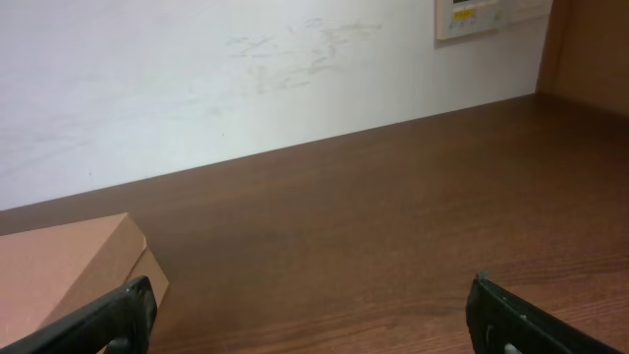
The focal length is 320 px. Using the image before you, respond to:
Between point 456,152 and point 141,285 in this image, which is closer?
point 141,285

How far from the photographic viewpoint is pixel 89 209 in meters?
0.540

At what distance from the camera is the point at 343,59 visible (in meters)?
0.579

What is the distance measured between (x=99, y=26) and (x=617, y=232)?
2.379 feet

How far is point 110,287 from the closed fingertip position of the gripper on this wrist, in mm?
239

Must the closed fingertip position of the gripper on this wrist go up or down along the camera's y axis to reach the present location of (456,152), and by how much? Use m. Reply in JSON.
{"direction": "up", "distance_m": 0.071}

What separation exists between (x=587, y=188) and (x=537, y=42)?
38.4cm

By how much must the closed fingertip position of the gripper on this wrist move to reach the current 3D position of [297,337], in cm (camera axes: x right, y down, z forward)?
(-1.2, 10.3, 17.5)

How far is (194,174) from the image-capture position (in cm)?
59.8

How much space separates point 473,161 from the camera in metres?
0.468

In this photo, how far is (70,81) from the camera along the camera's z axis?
0.529 meters

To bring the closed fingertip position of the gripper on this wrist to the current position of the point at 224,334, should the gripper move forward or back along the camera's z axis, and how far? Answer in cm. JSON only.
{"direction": "forward", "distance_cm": 19.0}

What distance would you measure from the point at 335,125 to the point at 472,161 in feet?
0.863

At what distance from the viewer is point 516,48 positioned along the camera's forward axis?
0.617 metres

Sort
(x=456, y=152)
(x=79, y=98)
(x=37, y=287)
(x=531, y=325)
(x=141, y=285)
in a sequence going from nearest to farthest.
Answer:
(x=531, y=325), (x=141, y=285), (x=37, y=287), (x=456, y=152), (x=79, y=98)

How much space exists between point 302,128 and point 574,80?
0.515 m

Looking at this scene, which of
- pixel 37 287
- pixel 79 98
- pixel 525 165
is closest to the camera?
pixel 37 287

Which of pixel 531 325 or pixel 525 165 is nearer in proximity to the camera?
pixel 531 325

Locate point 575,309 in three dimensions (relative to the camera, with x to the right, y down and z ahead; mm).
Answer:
(210, 106, 251)

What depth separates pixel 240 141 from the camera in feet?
2.032

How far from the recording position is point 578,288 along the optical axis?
26.6 centimetres

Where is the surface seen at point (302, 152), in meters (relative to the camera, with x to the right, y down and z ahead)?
(-0.017, -0.043, 0.599)

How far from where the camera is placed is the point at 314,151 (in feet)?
1.933

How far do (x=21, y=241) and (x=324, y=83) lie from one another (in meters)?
0.480

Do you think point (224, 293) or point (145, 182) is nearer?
point (224, 293)

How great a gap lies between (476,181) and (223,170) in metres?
0.416

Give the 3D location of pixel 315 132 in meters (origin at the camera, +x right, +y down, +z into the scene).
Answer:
(0.009, -0.087, 0.633)
